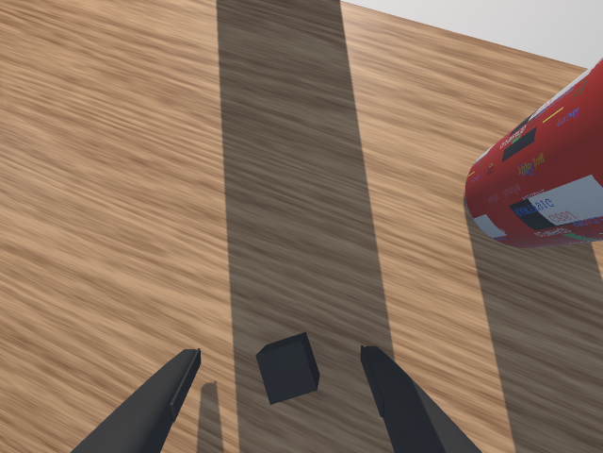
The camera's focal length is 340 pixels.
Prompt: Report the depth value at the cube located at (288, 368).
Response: Close to 14.8 centimeters.

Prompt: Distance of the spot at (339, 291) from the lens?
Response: Around 17.1 centimeters.

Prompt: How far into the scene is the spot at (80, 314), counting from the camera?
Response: It's 18.5 centimeters away.

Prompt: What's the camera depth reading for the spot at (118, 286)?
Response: 18.5 centimeters or so.

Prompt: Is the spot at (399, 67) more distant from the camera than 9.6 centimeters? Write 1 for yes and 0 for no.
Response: 1

